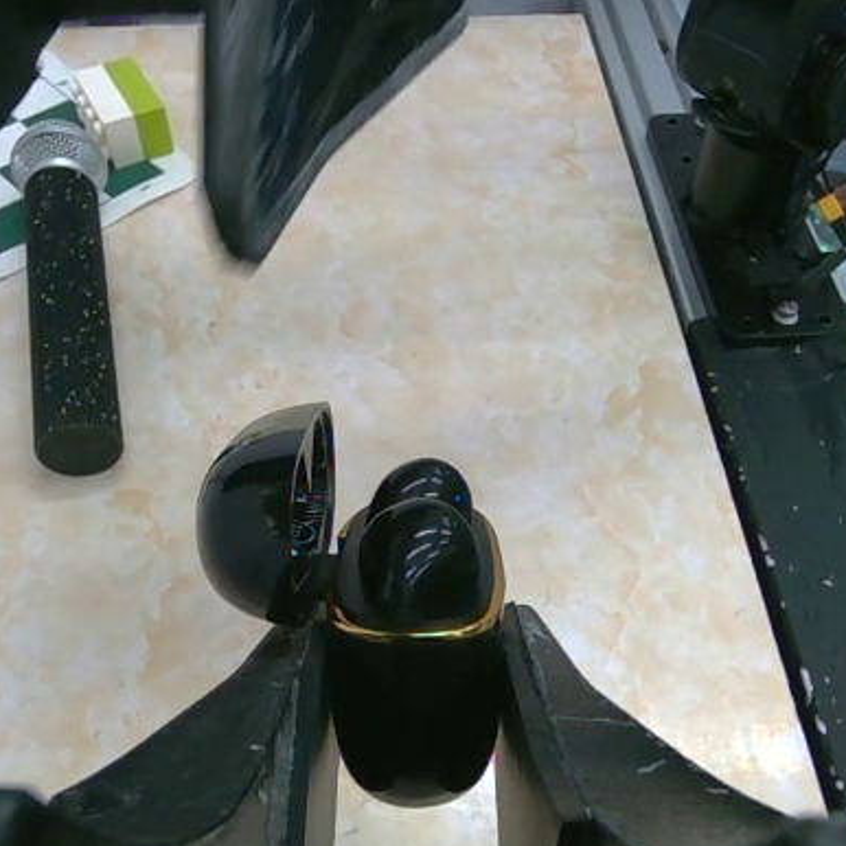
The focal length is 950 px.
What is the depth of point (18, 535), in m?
0.423
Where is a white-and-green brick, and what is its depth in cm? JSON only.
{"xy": [123, 110], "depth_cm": 55.9}
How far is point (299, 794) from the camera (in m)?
0.093
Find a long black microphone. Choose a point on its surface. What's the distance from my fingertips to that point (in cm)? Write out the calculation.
Where the fingertips would meet: at (414, 629), depth ≈ 14.9 cm
Long black microphone: at (60, 161), depth ≈ 51.2 cm
Forward = object depth − fingertip depth = 51.2 − 14.9 = 36.3 cm
Right of the fingertips ≈ -19.2 cm
Down from the fingertips ≈ -20.7 cm
Total distance = √(forward² + right² + down²) = √(36.3² + (-19.2)² + (-20.7)²) = 46.0 cm
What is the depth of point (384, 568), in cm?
11.4
